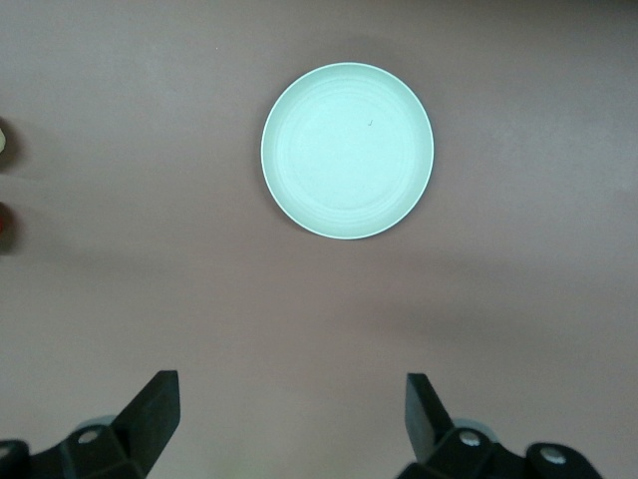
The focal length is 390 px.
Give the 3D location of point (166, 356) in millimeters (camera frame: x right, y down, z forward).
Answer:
(-239, 179, 594)

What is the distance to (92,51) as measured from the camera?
503mm

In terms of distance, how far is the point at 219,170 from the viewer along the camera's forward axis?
532mm

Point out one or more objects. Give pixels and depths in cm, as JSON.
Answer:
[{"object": "mint green plate", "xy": [347, 150], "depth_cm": 51.9}]

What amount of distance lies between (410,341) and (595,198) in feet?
1.08

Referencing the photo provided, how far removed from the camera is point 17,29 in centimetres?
49.9

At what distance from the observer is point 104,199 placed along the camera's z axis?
1.783 feet

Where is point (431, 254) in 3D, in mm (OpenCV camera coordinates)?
(157, 20, 552)

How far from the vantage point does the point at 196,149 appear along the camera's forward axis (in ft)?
1.73

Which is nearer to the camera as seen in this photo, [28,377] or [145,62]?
[145,62]

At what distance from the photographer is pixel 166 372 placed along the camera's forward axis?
0.14 metres

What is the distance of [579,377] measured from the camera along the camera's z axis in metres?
0.59

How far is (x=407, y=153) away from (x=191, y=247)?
1.082 feet

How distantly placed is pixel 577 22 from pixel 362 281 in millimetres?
438

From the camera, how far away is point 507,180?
1.735 ft

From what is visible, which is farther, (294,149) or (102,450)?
(294,149)

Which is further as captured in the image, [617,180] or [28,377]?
[28,377]

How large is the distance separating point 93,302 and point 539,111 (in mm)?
692
